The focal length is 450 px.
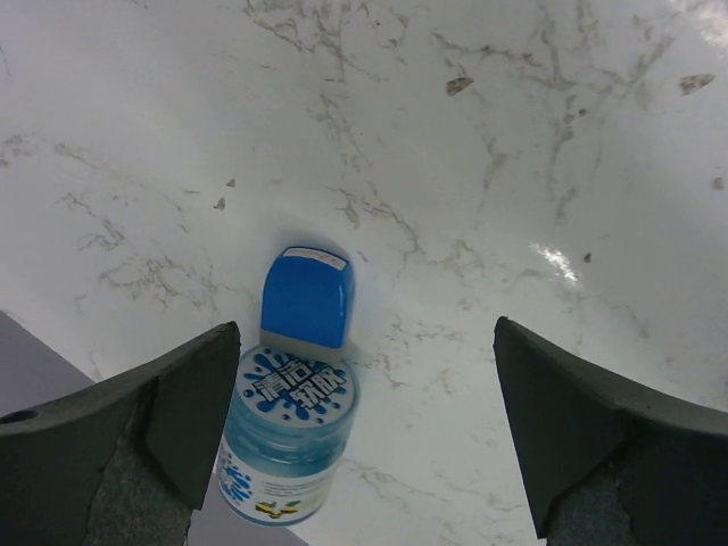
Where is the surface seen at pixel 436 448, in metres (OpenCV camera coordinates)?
(0.039, 0.102, 0.262)

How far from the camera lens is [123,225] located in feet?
0.79

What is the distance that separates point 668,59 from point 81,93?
0.25 m

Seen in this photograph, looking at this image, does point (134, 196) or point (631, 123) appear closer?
point (631, 123)

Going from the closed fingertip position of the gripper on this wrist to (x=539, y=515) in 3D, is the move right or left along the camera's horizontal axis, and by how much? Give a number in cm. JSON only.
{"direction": "right", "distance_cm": 4.4}

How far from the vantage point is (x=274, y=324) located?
0.724 ft

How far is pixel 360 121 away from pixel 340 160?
0.77 inches

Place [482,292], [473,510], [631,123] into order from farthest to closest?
1. [473,510]
2. [482,292]
3. [631,123]

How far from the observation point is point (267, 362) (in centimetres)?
22.6

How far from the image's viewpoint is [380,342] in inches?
9.38

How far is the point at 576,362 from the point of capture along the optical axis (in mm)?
104

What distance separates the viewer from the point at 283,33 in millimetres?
184

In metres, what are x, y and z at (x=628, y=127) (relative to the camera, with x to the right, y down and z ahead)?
(0.100, -0.057, 0.172)

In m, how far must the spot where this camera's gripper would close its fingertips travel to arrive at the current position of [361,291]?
0.08

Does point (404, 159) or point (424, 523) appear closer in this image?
point (404, 159)

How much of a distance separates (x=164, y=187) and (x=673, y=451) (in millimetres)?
231

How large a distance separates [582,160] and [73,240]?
26.8 cm

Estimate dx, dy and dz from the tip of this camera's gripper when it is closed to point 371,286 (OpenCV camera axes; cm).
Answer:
(0.2, -1.3, 7.6)

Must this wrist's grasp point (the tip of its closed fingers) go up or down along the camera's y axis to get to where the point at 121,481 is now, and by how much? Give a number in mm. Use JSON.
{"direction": "down", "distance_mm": 18}

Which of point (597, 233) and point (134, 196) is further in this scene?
point (134, 196)

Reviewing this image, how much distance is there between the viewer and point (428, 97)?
182mm

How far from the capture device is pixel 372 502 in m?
0.29

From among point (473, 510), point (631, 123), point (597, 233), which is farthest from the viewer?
point (473, 510)

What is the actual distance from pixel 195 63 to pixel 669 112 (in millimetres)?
196

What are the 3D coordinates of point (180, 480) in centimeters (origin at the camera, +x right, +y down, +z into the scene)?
(-4.4, 4.8, 10.3)

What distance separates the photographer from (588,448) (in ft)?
0.28

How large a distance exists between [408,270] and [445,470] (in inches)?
5.23
